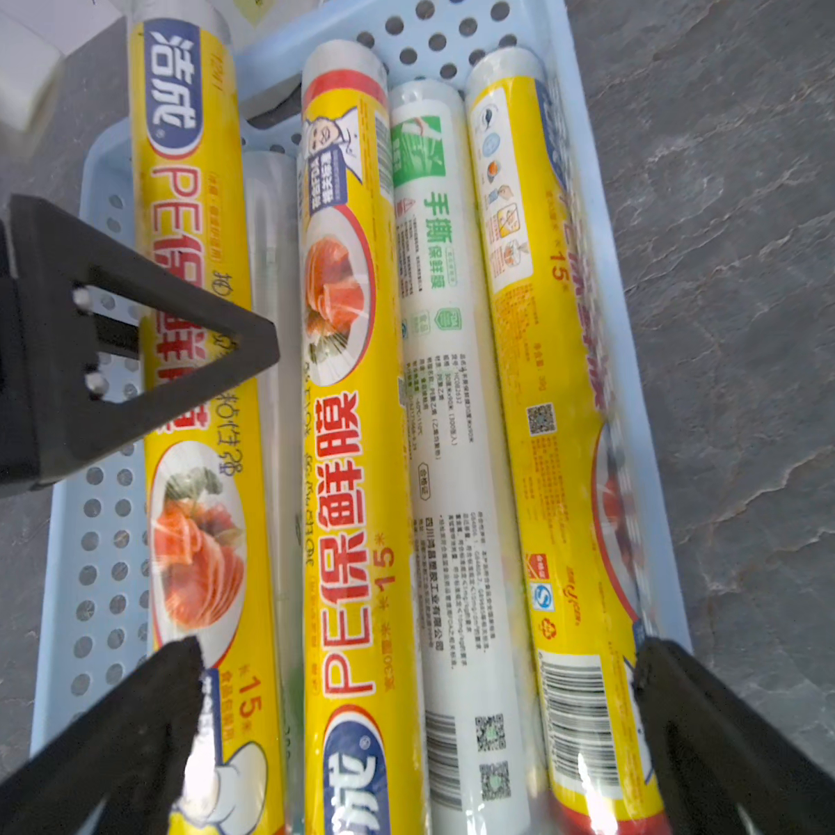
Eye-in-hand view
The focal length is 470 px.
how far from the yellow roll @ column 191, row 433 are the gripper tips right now About 4.2 inches straight-line.
